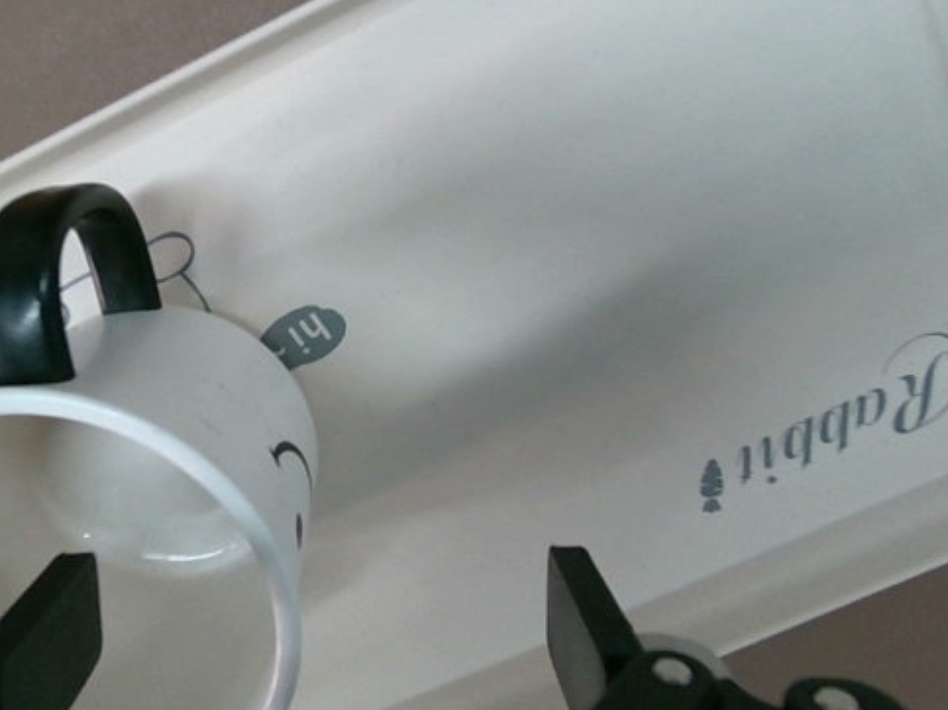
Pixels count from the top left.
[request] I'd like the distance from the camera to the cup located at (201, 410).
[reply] 15.1 cm, roughly.
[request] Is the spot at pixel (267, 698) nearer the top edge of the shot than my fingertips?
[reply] No.
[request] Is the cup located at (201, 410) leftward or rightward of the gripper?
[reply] The cup located at (201, 410)? left.
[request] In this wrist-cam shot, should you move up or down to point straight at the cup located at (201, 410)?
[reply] Head up to aim at the cup located at (201, 410).
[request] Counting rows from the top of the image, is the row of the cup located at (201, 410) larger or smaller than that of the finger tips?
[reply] The row number is smaller for the cup located at (201, 410).
